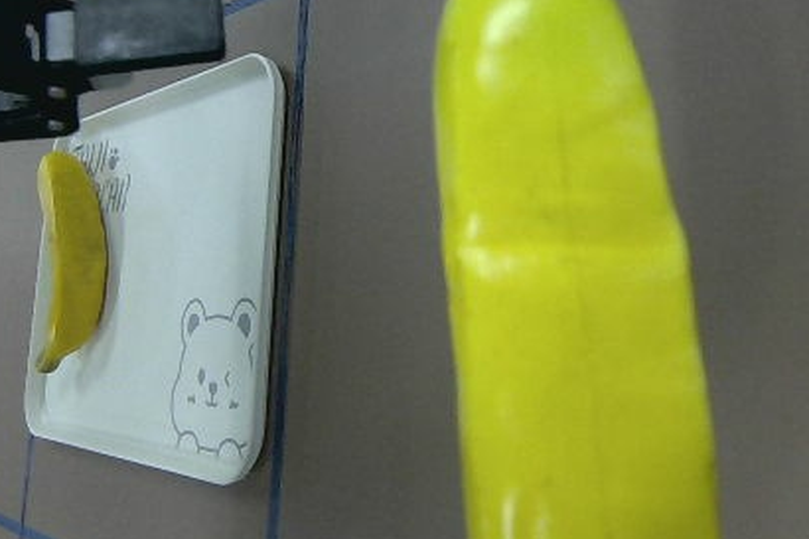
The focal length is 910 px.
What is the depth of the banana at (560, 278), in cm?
11.9
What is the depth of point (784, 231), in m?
0.324
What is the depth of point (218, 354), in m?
0.587
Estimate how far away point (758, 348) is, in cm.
32.5
